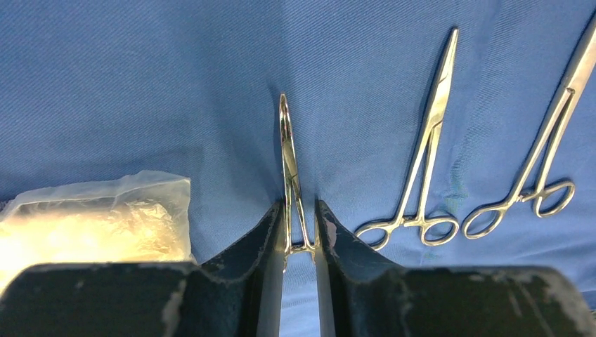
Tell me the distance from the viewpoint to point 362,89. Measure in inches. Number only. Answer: 4.4
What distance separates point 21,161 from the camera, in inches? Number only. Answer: 4.1
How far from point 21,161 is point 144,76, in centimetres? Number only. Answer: 5.7
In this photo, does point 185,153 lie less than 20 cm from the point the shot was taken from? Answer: Yes.
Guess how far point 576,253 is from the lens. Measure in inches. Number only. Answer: 9.3
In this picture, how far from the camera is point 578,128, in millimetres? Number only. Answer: 145
